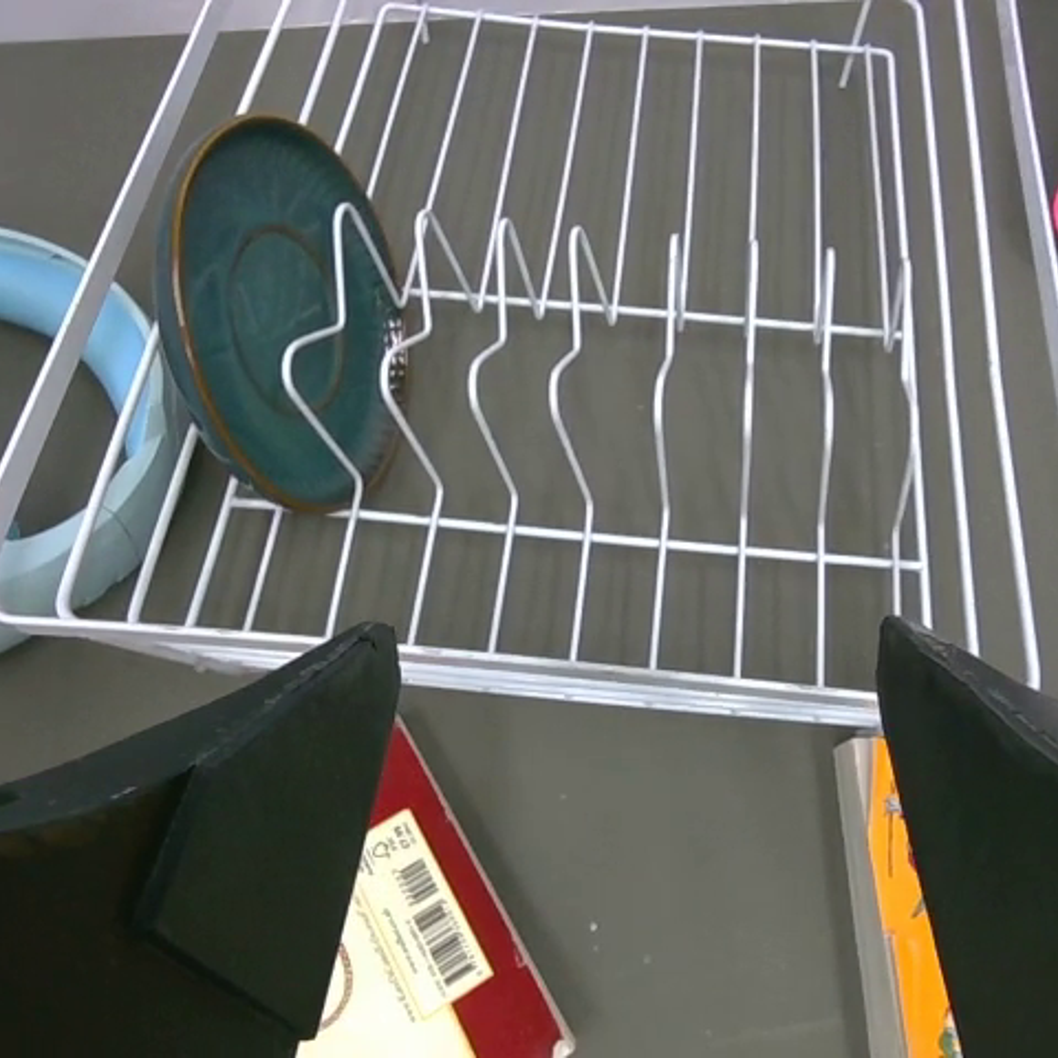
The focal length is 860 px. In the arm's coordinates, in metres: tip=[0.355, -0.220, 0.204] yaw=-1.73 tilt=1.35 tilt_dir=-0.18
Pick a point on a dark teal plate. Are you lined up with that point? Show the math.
Dark teal plate: at (243, 287)
Going straight down, the gripper lands at: (599, 813)
Gap right in the image ≈ -0.128 m
Gap up in the image ≈ 0.155 m
Image right, in the arm's axes = (cos(yaw), sin(yaw)) = (cos(-1.73), sin(-1.73)) = (-0.159, -0.987)
Image up, in the arm's axes = (-sin(yaw), cos(yaw)) = (0.987, -0.159)
Move = gap right · image right + gap up · image up = -0.128 · (-0.159, -0.987) + 0.155 · (0.987, -0.159) = (0.173, 0.102) m
Target = tip + move = (0.355, -0.220) + (0.173, 0.102) = (0.528, -0.118) m
Distance to move = √(0.173² + 0.102²) = 0.201 m
Lined up (within 0.02 m)? 0.201 ≥ 0.02, so no
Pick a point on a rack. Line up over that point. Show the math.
Rack: at (702, 353)
Going straight down, the gripper lands at: (599, 813)
Gap right in the image ≈ 0.043 m
Gap up in the image ≈ 0.201 m
Image right, in the arm's axes = (cos(yaw), sin(yaw)) = (cos(-1.73), sin(-1.73)) = (-0.159, -0.987)
Image up, in the arm's axes = (-sin(yaw), cos(yaw)) = (0.987, -0.159)
Move = gap right · image right + gap up · image up = 0.043 · (-0.159, -0.987) + 0.201 · (0.987, -0.159) = (0.192, -0.074) m
Target = tip + move = (0.355, -0.220) + (0.192, -0.074) = (0.547, -0.294) m
Distance to move = √(0.192² + (-0.074)²) = 0.206 m
Lined up before moving (within 0.02 m)? 0.206 ≥ 0.02, so no
